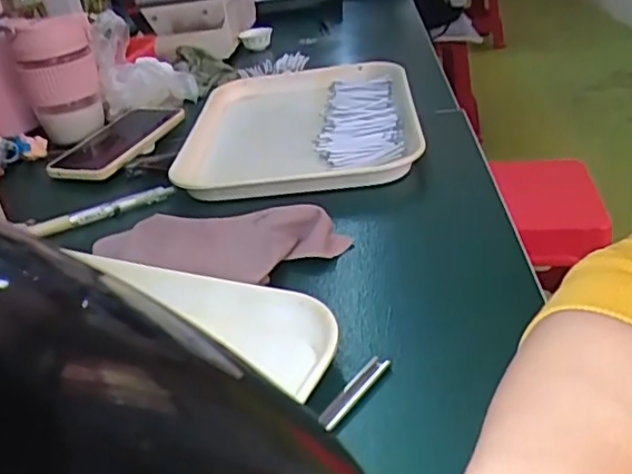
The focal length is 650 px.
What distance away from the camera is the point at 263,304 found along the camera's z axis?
0.403 meters

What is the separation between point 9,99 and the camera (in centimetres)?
74.2

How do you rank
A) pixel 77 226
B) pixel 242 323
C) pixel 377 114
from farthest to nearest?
pixel 377 114 > pixel 77 226 > pixel 242 323

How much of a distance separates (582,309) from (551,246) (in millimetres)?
878

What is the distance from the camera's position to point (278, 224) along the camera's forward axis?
0.461 metres

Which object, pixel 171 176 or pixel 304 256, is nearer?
pixel 304 256

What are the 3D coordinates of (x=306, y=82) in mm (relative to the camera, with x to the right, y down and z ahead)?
(-11, -184, 779)

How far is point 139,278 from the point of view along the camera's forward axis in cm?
44.4

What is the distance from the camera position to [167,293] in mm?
436

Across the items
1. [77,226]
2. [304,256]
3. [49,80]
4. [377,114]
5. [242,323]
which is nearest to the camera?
[242,323]

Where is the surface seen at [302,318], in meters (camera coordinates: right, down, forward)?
(-0.008, 0.048, 0.384)

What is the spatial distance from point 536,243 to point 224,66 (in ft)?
1.888

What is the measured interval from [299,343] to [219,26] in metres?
0.761

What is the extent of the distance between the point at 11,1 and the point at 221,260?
0.629 meters

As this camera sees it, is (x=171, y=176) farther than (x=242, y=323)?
Yes

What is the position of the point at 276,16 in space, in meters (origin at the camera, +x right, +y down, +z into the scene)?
(-0.081, -0.450, 1.326)

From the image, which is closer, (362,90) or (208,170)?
(208,170)

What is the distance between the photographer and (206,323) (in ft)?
1.409

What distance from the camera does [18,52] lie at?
70.5 centimetres

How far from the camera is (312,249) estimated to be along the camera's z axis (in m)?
0.463

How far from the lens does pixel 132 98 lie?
76.6cm

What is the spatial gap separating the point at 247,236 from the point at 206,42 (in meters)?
0.657

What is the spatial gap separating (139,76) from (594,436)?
0.658 m
